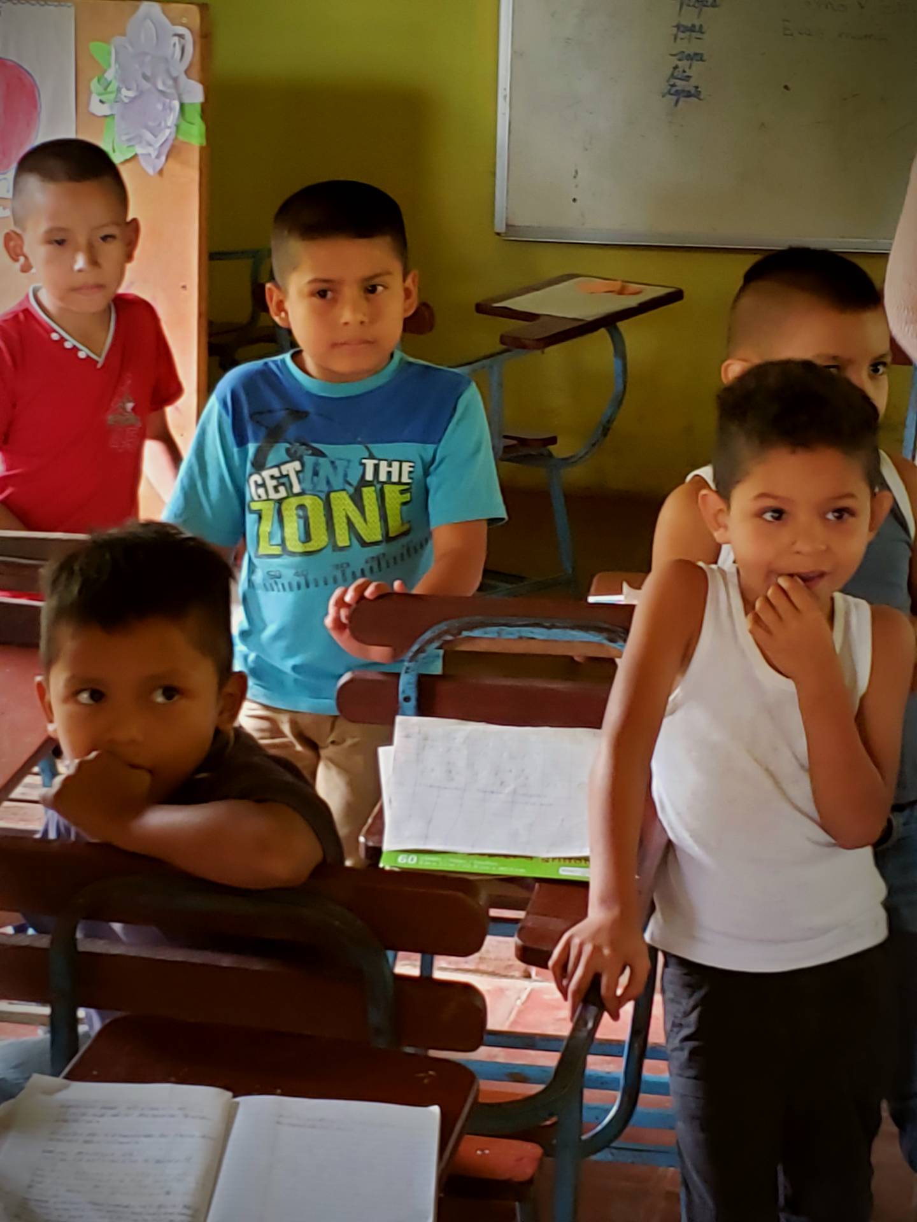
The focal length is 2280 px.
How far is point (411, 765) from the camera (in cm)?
243.2
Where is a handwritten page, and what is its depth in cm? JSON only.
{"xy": [488, 788], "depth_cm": 241.2}
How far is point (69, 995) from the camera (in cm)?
195.5
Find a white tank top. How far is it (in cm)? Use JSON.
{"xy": [753, 807], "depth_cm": 215.2}
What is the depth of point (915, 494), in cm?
244.5
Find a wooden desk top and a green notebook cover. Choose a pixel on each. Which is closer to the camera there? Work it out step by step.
Wooden desk top: pixel (277, 1069), depth ≈ 184.3 cm
Green notebook cover: pixel (489, 864), depth ≈ 231.0 cm
Depths: 184.3 < 231.0
Answer: wooden desk top
